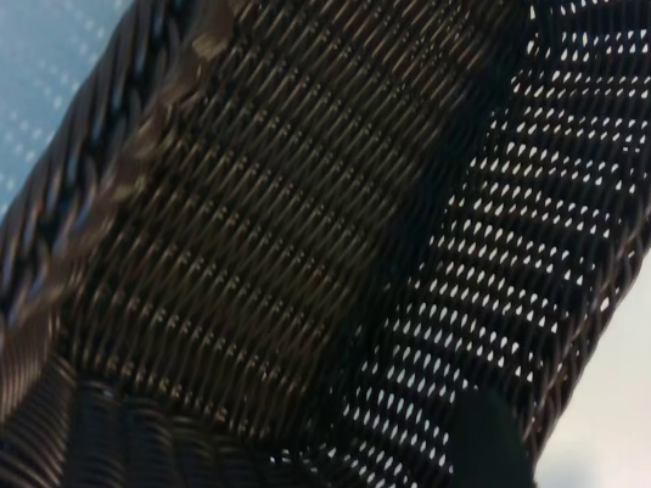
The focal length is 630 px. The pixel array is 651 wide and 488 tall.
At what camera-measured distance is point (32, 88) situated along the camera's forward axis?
0.801 feet

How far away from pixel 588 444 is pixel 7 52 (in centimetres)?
40.2

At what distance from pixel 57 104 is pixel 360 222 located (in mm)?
141

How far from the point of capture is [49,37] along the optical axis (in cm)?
24.2

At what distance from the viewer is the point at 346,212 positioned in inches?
11.70

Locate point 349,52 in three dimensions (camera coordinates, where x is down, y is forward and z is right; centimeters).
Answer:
(-8.5, 27.7, 1.1)

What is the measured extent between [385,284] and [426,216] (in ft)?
0.133

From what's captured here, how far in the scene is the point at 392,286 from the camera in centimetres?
32.0

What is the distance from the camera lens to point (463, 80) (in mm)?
308

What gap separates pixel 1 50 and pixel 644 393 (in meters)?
0.424

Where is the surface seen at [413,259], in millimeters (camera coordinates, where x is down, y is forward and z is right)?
(8, 322, 45)

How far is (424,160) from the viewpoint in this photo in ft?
1.016

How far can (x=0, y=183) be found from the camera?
24.8 cm

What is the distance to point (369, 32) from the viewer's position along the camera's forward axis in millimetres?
278

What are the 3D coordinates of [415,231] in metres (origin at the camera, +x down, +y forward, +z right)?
(-0.006, 0.318, 0.046)

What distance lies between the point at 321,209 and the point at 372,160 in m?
0.034

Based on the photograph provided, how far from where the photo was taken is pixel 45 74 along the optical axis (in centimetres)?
24.5

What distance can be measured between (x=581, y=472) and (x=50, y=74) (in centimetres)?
39.9
